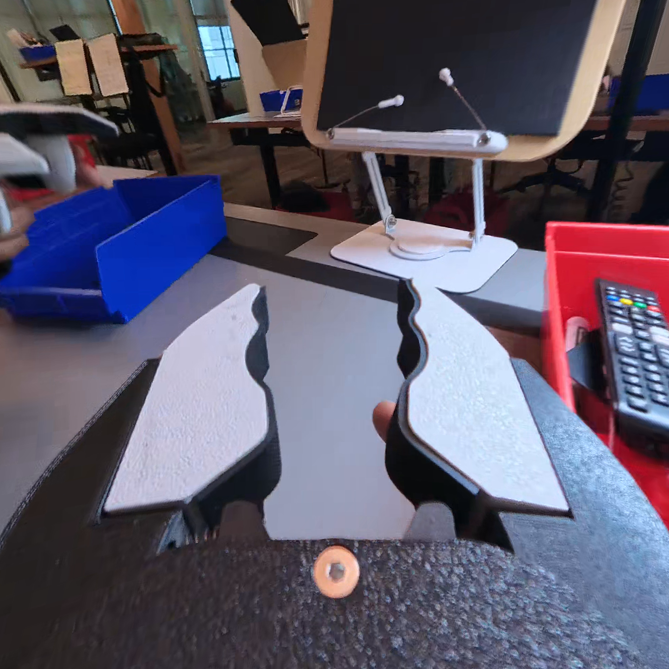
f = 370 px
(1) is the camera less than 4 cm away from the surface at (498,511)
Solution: No.
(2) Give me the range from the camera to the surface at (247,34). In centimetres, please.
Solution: Roughly 436.3 cm.
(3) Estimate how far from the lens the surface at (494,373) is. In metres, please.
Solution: Roughly 0.087 m.
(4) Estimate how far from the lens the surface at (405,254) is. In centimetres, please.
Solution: Roughly 50.4 cm.
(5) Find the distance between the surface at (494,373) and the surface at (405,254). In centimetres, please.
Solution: Roughly 43.8 cm.
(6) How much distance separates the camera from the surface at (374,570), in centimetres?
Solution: Roughly 5.2 cm.
